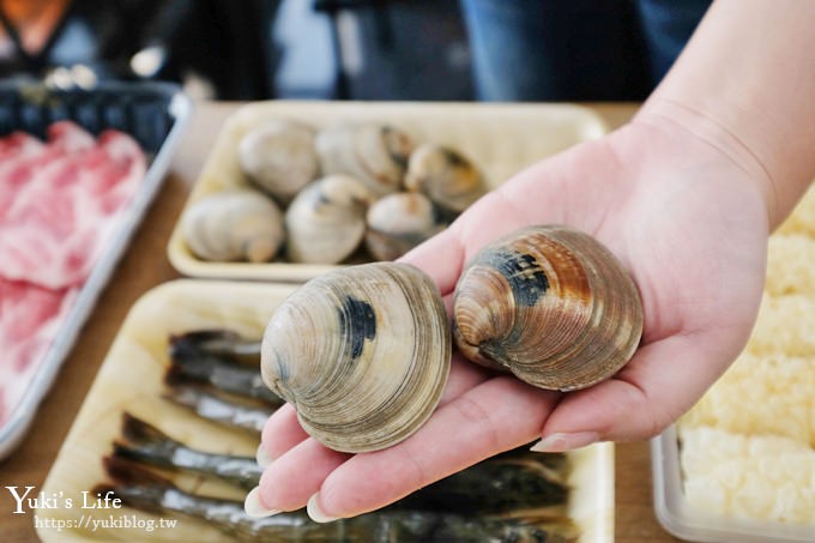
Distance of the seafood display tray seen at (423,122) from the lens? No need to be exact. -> 23 inches
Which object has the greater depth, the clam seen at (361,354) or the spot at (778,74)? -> the spot at (778,74)
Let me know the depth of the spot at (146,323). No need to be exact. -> 18 inches
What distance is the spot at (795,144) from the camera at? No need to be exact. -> 16 inches
